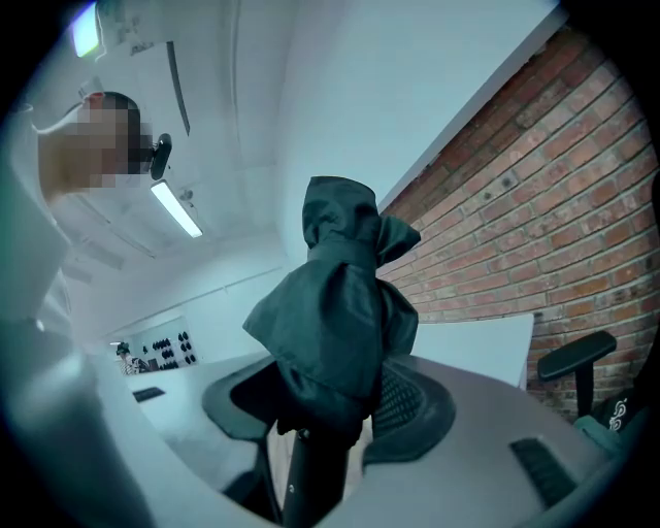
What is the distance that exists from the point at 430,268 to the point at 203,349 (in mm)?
3430

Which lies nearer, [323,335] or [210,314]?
[323,335]

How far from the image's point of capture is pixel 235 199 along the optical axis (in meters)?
2.157

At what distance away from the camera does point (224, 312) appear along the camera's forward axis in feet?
8.140

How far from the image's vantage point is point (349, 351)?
0.079m

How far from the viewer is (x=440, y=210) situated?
1.796 ft

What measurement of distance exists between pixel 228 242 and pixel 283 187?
5.968 feet

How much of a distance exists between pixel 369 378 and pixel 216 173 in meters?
2.502

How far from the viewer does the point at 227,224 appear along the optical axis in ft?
8.455

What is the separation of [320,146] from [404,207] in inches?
27.74

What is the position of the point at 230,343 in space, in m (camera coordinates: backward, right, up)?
(-2.340, -1.767, -1.365)

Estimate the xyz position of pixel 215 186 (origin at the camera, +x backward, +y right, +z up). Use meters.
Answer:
(-1.751, -1.608, 1.139)

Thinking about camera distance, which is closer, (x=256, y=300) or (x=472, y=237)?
(x=472, y=237)

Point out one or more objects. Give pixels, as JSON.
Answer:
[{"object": "table", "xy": [485, 352]}]

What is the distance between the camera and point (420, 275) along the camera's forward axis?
74.7 centimetres

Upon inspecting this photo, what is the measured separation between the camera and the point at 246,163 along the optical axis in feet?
5.559

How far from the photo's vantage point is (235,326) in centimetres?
247.4

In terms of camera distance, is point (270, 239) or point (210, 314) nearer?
point (210, 314)
